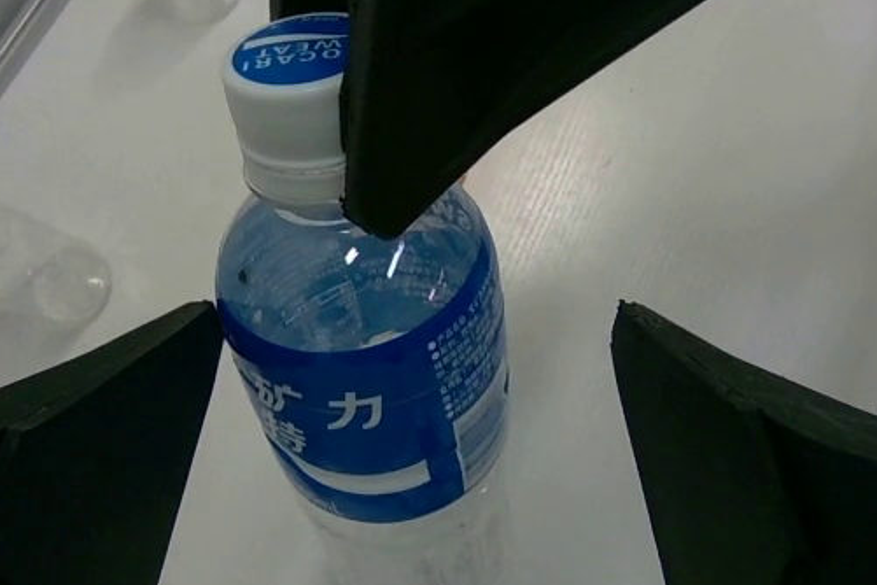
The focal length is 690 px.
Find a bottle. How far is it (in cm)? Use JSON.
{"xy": [366, 338], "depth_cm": 12.7}
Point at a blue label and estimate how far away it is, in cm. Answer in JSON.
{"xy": [385, 429], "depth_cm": 13.8}
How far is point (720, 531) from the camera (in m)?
0.09
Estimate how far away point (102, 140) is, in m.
0.54
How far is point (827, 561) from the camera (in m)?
0.07
